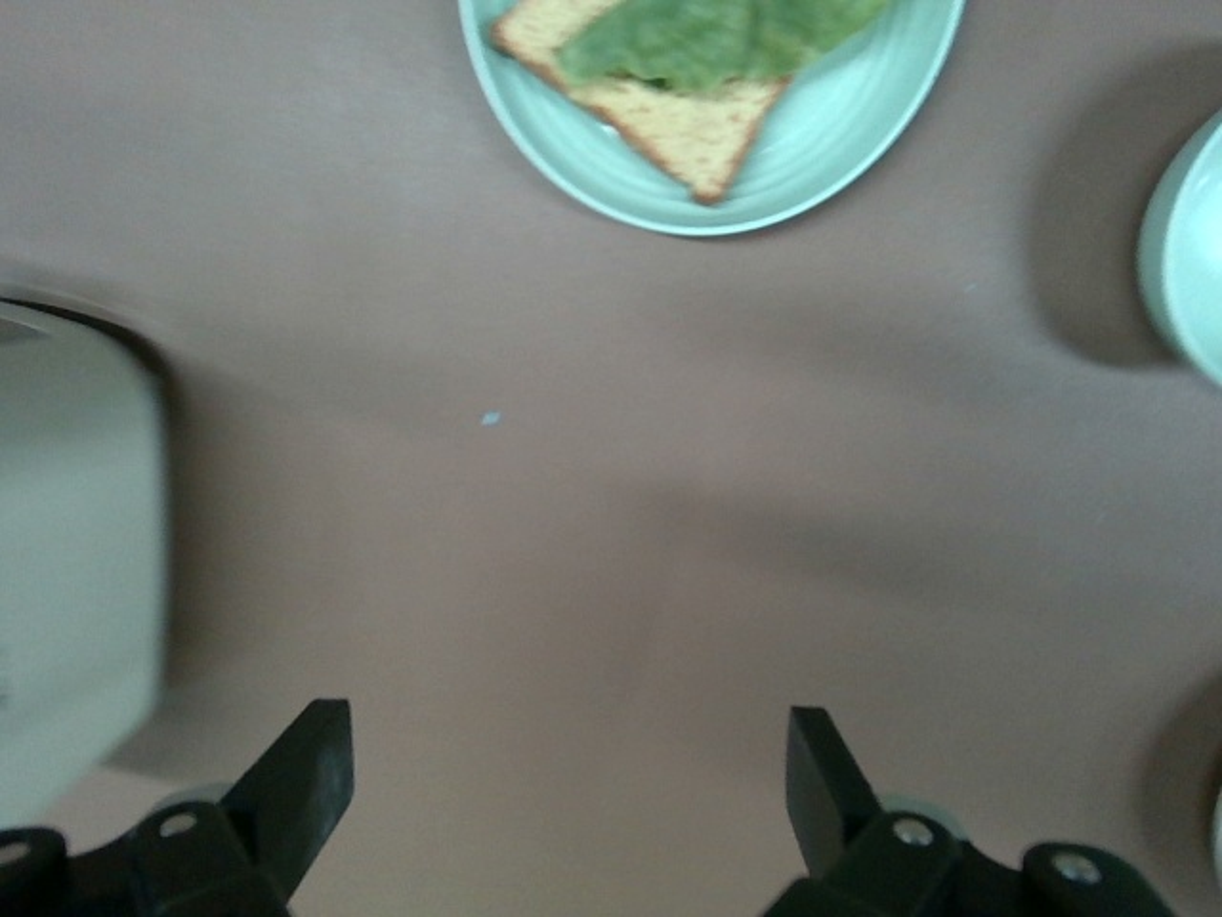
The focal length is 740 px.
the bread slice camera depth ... 31 cm
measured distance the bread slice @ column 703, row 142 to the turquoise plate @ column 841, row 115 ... 6 cm
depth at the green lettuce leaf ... 29 cm
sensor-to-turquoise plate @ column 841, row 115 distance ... 31 cm
